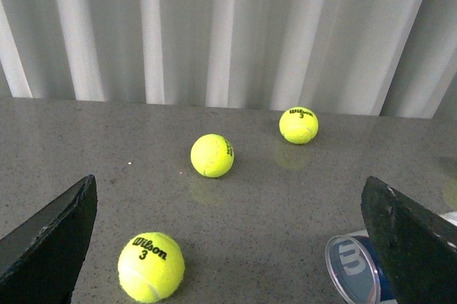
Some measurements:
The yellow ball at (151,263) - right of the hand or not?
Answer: Nope
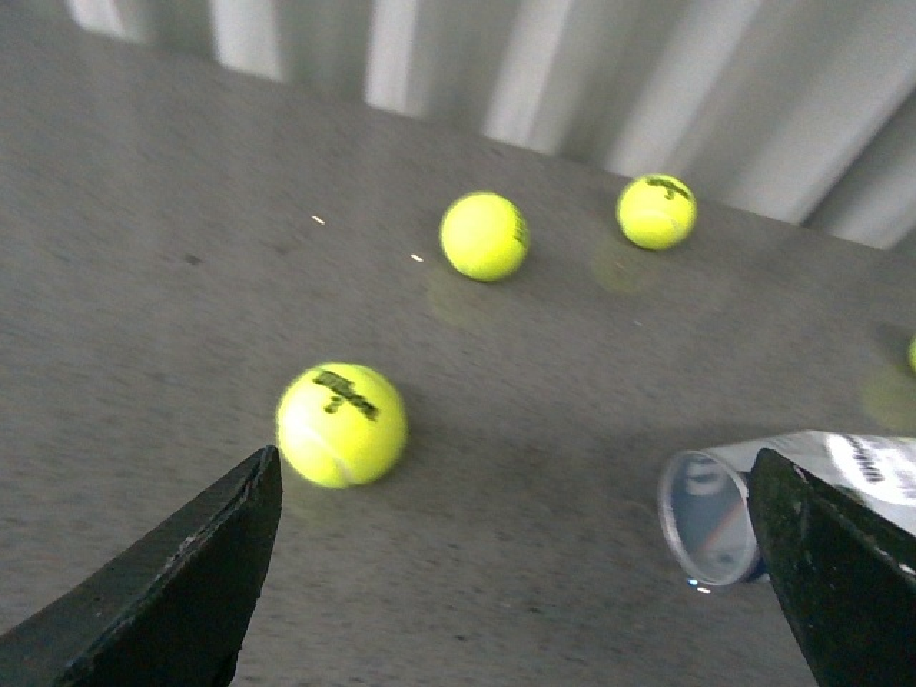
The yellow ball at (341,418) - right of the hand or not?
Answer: Nope
